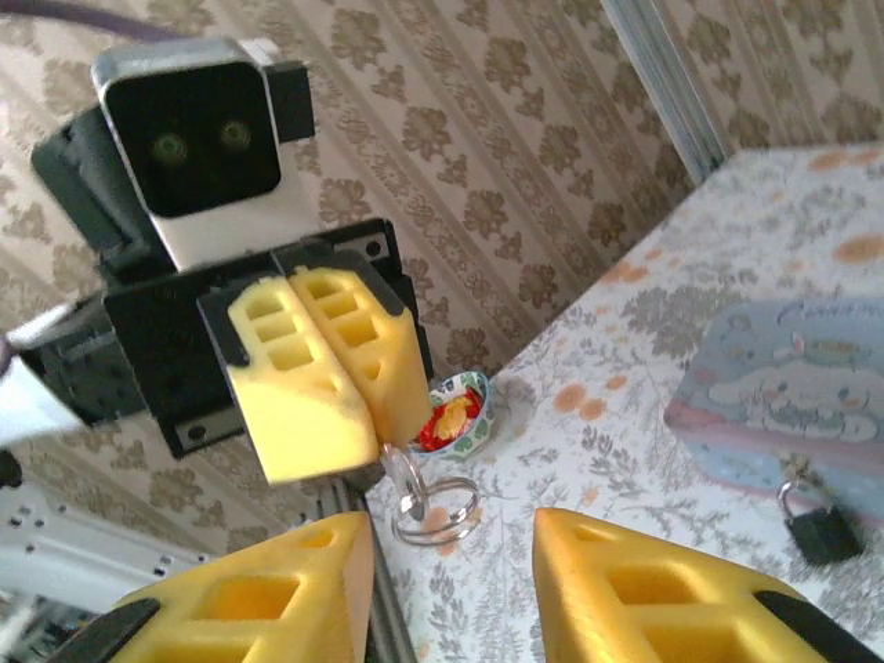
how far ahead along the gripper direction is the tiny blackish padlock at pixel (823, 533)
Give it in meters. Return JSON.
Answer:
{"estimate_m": 0.169}
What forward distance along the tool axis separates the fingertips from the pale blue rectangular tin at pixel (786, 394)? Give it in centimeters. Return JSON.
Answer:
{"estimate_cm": 22.5}
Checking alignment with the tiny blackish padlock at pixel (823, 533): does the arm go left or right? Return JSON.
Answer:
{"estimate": "right"}
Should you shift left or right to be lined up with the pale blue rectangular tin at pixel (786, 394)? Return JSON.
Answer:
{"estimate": "right"}
